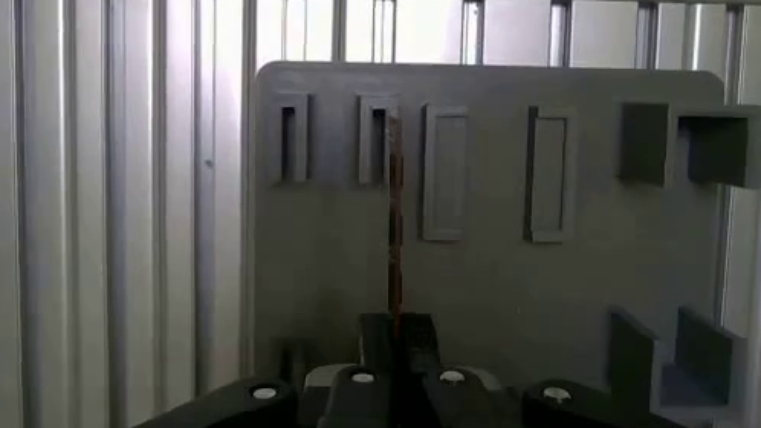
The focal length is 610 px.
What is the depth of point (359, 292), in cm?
26.8
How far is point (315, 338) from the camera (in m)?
0.270
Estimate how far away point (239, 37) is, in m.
0.266
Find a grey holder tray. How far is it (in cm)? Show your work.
Location: (553, 214)
Endpoints: (251, 199), (715, 244)
Apparent span = sqrt((715 - 251)^2 + (244 - 199)^2) = 466 px
Physical span: about 20.9 cm
Depth = focal length * physical span / apparent span = 610 * 20.9 / 466 = 27.4 cm
